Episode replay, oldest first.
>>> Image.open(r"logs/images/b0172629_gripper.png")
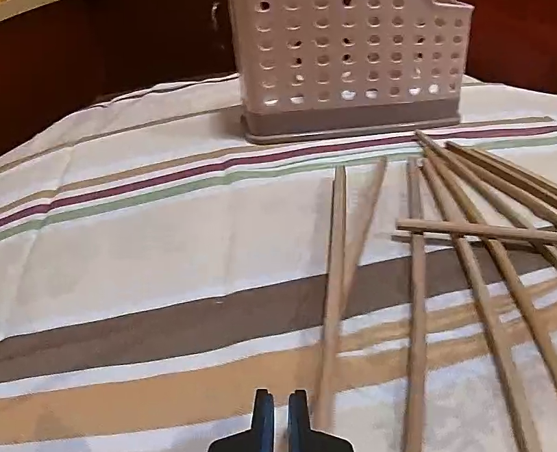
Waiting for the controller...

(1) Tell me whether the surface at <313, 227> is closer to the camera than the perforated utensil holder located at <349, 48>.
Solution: yes
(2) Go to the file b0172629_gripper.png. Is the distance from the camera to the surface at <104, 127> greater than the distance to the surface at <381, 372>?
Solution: yes
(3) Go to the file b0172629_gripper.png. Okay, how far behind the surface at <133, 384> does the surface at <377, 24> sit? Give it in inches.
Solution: 4.7
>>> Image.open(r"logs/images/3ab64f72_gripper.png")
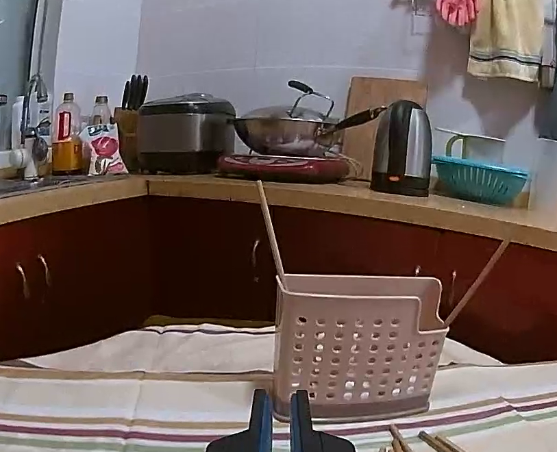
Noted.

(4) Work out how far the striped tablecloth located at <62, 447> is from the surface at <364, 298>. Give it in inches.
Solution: 12.9
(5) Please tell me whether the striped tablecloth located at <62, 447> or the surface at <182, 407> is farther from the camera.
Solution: surface at <182, 407>
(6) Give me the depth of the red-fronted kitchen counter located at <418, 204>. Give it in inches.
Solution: 32.6
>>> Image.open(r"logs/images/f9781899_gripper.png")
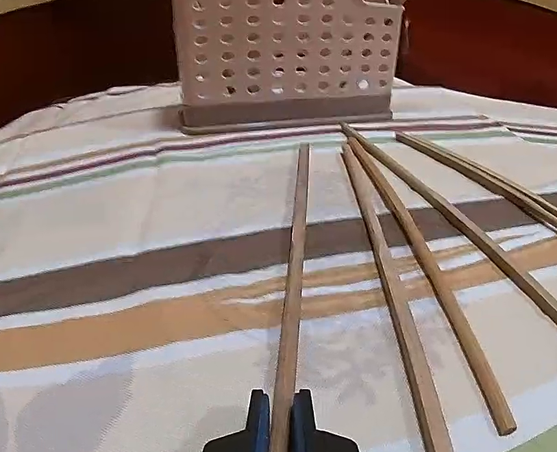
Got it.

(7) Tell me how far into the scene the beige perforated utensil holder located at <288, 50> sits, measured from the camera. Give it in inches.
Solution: 12.0
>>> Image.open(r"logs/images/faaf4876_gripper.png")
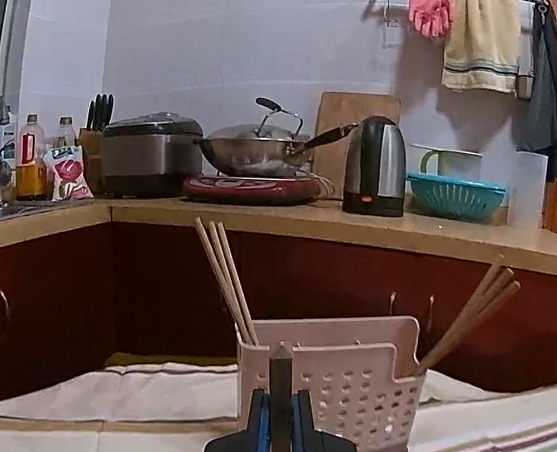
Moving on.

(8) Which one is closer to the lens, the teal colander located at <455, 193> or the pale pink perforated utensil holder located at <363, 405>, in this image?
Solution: pale pink perforated utensil holder
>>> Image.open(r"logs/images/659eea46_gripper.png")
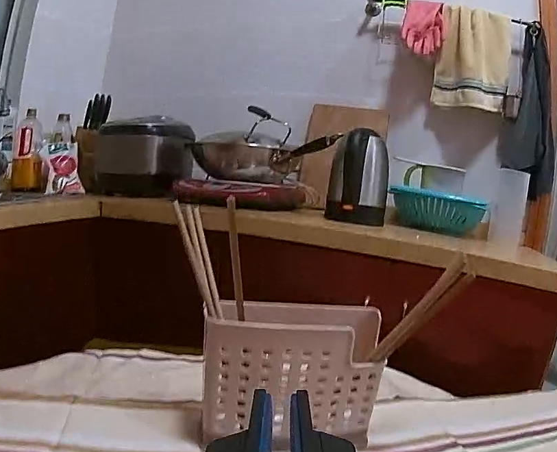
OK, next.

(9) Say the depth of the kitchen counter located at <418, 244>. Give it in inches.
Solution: 30.2
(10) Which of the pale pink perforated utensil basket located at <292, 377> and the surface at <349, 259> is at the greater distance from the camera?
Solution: surface at <349, 259>
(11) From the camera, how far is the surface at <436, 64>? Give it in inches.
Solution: 47.0
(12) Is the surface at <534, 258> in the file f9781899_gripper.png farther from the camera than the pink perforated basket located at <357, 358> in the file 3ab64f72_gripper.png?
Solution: no
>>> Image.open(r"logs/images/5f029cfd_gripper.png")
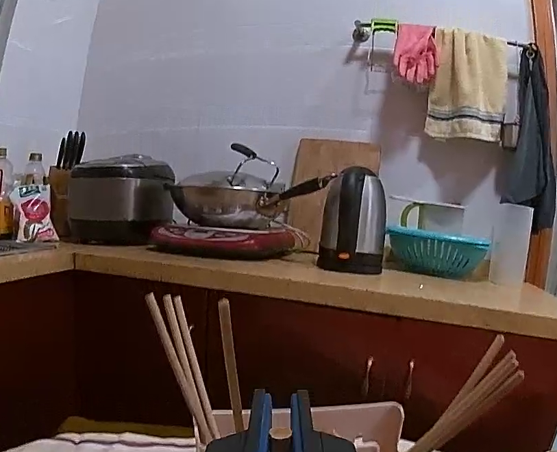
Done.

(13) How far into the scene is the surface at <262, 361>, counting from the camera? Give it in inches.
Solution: 30.1
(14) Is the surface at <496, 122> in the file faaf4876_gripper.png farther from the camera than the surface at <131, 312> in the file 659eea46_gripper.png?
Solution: yes
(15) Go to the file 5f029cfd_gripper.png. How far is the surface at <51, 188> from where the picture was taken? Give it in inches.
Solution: 45.7
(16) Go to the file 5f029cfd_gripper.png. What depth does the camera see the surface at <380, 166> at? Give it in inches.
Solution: 49.3
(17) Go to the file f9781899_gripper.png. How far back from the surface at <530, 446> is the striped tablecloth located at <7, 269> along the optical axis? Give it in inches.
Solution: 3.1
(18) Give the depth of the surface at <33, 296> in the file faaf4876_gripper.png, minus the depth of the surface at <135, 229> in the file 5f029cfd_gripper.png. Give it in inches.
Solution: -11.7
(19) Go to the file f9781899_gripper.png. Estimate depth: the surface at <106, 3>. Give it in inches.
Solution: 30.1
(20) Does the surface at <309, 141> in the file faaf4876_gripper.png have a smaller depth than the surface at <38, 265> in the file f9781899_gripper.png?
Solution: no
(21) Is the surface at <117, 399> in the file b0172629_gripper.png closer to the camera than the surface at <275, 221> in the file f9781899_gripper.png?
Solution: yes
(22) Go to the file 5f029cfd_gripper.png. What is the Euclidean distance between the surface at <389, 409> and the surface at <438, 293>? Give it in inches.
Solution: 17.3
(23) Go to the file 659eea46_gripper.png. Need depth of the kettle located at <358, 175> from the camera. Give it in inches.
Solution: 37.4
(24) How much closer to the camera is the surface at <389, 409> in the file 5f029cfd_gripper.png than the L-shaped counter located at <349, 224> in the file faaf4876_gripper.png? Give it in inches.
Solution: 17.4
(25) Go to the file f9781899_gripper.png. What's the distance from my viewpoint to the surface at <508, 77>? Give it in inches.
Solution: 25.8
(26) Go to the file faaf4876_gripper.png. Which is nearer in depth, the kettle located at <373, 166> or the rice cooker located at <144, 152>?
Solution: kettle
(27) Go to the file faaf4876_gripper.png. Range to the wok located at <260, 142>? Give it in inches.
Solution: 40.9
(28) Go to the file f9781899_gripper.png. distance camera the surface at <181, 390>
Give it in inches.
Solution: 5.2
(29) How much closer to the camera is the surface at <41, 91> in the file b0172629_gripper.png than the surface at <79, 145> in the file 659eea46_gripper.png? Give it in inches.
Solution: 21.4
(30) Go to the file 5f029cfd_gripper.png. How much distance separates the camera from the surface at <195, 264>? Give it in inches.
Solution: 33.2
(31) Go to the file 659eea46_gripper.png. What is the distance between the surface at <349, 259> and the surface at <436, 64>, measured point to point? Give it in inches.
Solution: 30.7
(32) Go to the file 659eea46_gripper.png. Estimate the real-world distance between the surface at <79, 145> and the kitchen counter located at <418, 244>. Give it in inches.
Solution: 42.8
